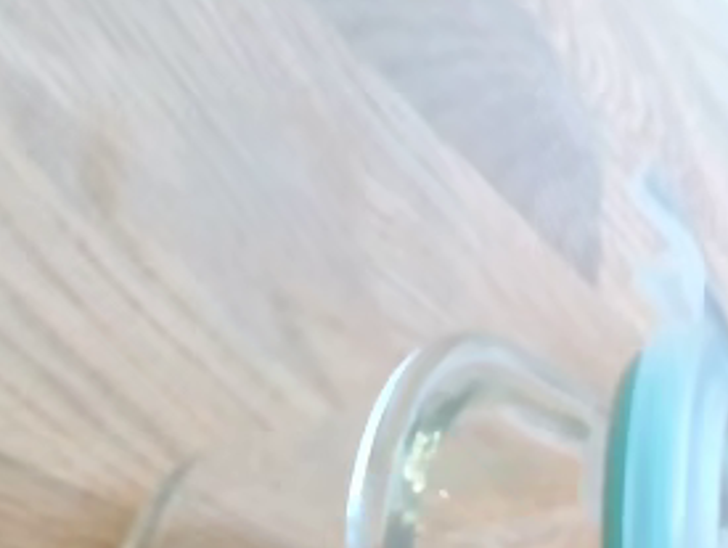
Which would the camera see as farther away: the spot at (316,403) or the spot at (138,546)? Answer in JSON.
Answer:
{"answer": "spot at (316,403)"}
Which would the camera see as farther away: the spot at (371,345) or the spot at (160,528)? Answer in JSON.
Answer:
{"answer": "spot at (371,345)"}
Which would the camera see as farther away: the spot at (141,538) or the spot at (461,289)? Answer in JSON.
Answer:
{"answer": "spot at (461,289)"}
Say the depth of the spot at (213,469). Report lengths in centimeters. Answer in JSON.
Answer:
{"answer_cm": 24.0}
